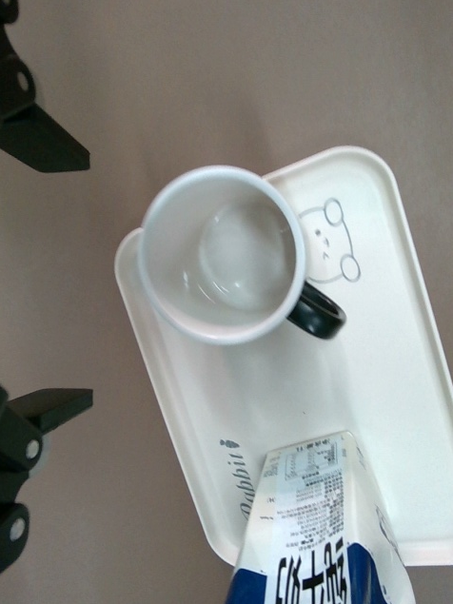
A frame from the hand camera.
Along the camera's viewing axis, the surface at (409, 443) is twenty-seven centimetres out.
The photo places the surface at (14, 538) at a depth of nine centimetres.
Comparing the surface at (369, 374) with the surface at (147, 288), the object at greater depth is the surface at (369, 374).
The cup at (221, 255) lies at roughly twenty-nine centimetres from the camera.
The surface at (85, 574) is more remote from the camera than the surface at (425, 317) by fourteen centimetres.
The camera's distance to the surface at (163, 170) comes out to twenty-nine centimetres.
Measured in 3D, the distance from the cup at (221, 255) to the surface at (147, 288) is nine centimetres.
